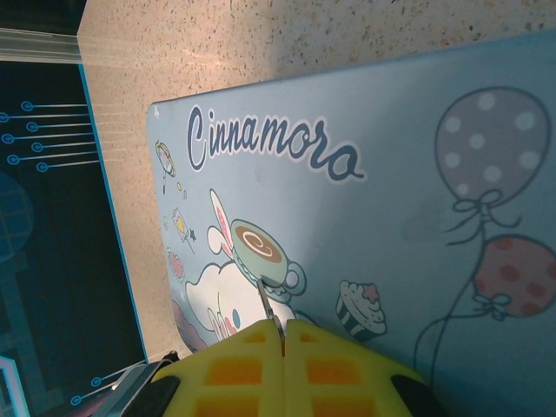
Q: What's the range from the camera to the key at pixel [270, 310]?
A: 103 millimeters
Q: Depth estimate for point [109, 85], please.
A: 478 millimeters
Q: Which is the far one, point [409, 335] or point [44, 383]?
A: Point [44, 383]
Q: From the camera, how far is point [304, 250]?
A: 86 millimeters
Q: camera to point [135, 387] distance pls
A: 161 millimeters
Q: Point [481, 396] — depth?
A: 58 millimeters
